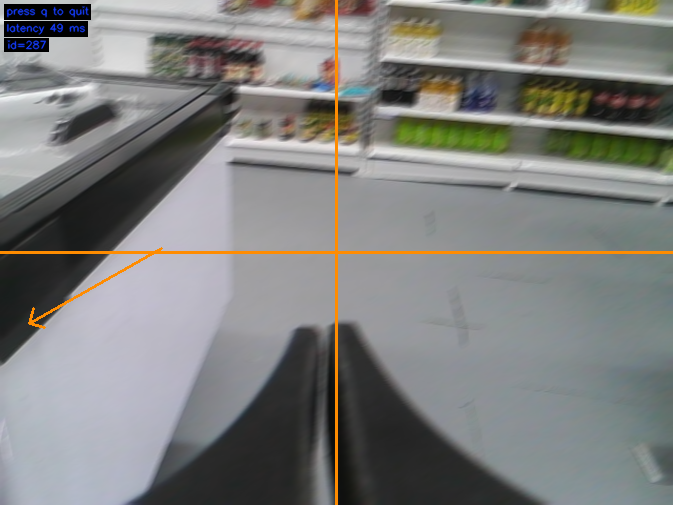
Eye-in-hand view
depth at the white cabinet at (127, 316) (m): 0.63
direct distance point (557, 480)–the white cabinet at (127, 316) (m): 1.11
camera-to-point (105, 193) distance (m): 0.52
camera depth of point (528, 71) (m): 3.06
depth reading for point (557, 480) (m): 1.25
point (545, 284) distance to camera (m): 2.13
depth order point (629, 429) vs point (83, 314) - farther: point (629, 429)
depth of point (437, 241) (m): 2.44
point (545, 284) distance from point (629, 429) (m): 0.78
